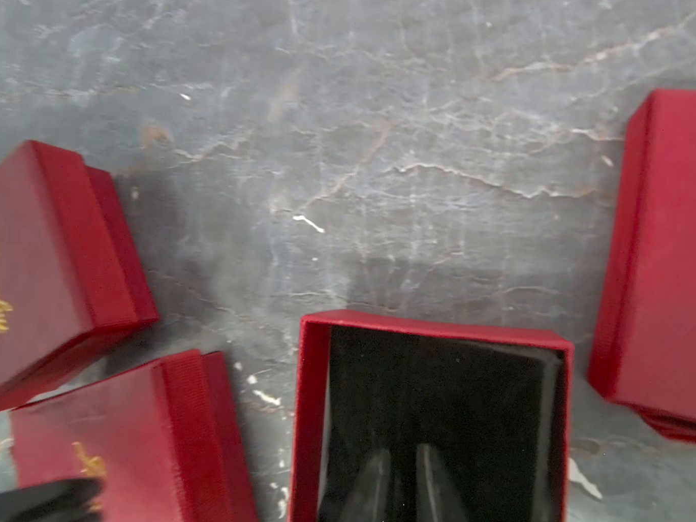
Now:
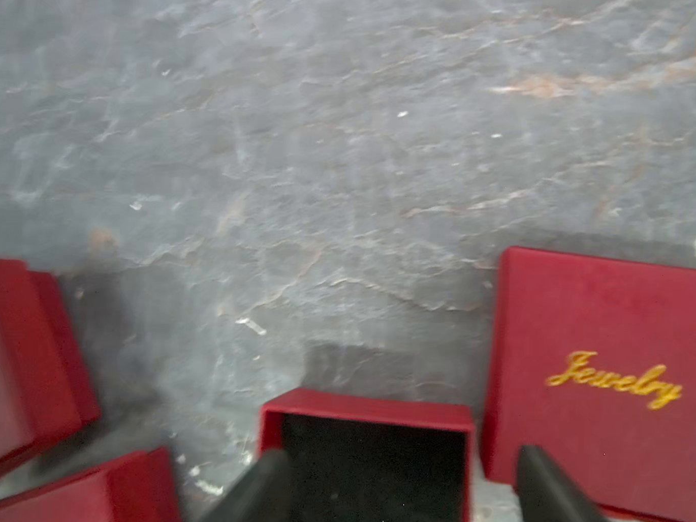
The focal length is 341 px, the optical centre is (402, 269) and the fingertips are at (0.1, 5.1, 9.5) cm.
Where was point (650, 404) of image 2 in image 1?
out of view
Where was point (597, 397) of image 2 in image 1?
out of view
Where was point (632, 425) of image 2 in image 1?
out of view
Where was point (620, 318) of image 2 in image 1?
out of view
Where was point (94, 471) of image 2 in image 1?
[150, 362]
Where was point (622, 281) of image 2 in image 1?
out of view
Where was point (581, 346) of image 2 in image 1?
out of view
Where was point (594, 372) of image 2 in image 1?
out of view
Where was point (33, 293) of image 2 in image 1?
[89, 186]
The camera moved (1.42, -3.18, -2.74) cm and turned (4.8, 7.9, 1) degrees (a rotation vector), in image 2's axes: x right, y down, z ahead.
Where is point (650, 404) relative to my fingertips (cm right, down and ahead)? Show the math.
Match in image 1: out of view, so can't triangulate
Depth ≈ 12.3 cm
Right of the camera ≈ 9.0 cm
Down from the camera ≈ 4.6 cm
Offset = (right, down, depth) - fingertips = (9.0, 4.6, 12.3) - (0.1, 5.1, 9.5) = (8.9, -0.5, 2.8) cm
Between the fingers? no
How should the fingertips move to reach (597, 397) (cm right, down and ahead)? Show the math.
Match in image 1: out of view, so can't triangulate
Depth ≈ 12.5 cm
Right of the camera ≈ 7.2 cm
Down from the camera ≈ 4.4 cm
Offset = (right, down, depth) - fingertips = (7.2, 4.4, 12.5) - (0.1, 5.1, 9.5) = (7.1, -0.7, 3.0) cm
Between the fingers? no
